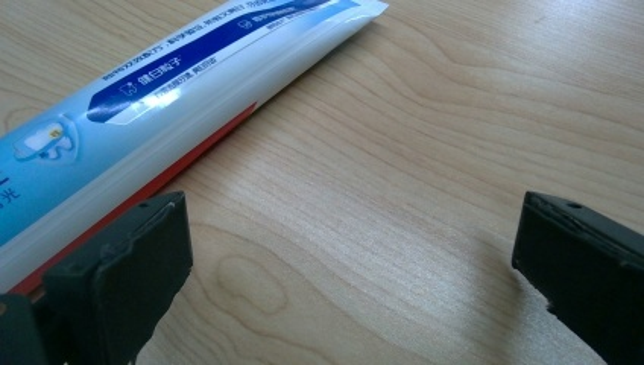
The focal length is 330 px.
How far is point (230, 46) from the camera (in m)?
0.116
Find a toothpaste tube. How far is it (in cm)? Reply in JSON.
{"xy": [90, 157], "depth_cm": 9.3}
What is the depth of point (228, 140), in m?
0.129
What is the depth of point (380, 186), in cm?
11.7
